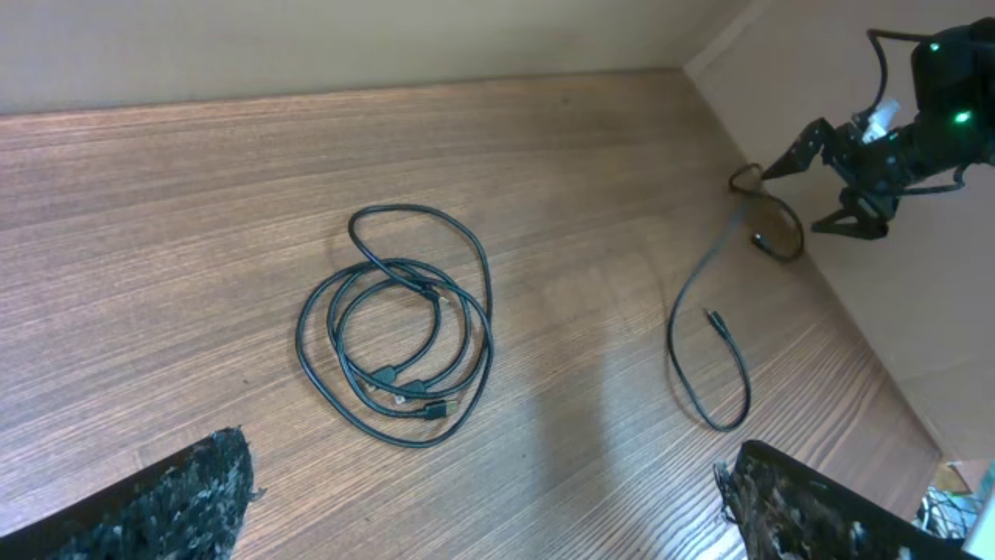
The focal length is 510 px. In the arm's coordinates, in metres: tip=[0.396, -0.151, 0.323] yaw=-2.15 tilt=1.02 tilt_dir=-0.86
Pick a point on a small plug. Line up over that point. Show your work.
Small plug: pixel (440, 409)
Spot straight below the gripper: (301, 530)
Offset right in the image ≈ 0.097 m
Offset up in the image ≈ 0.097 m
Image right, in the arm's axes = (cos(yaw), sin(yaw)) = (cos(-2.15), sin(-2.15)) = (-0.547, -0.837)
Image up, in the arm's axes = (-sin(yaw), cos(yaw)) = (0.837, -0.547)
Move = offset right × image right + offset up × image up = 0.097 × (-0.547, -0.837) + 0.097 × (0.837, -0.547) = (0.028, -0.134) m
Goal = tip + move = (0.396, -0.151) + (0.028, -0.134) = (0.424, -0.285) m
Length of the move = √(0.028² + (-0.134)²) = 0.137 m
Lined up already (within 0.02 m)? 0.137 ≥ 0.02, so no
